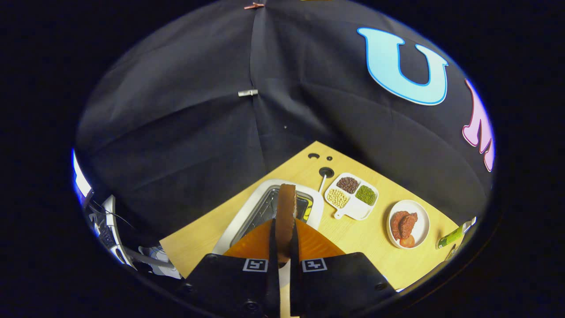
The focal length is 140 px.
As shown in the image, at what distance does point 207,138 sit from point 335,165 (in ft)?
1.925

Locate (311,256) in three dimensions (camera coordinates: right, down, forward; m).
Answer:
(0.016, 0.069, 0.076)

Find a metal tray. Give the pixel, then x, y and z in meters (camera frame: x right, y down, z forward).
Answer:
(247, 216), at (-0.061, 0.093, 0.207)

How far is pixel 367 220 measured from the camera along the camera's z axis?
0.350 meters

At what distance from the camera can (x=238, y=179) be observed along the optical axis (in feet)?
2.792

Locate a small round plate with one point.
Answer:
(408, 224)

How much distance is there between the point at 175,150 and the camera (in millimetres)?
495

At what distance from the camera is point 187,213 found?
2.069ft

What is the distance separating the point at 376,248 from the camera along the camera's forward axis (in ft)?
0.895

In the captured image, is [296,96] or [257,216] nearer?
[257,216]

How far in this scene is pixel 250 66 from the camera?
0.569 metres

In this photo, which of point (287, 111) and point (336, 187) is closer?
point (336, 187)

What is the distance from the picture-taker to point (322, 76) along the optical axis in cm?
46.6

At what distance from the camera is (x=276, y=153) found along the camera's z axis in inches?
34.62

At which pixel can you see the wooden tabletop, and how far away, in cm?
[353,234], 32.1 cm

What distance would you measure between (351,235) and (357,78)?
57.7 cm

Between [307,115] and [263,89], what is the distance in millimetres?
290

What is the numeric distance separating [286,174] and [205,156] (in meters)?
0.427

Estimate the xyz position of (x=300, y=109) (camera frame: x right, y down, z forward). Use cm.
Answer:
(6.7, -31.5, 66.5)

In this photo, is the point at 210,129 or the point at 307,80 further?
the point at 210,129
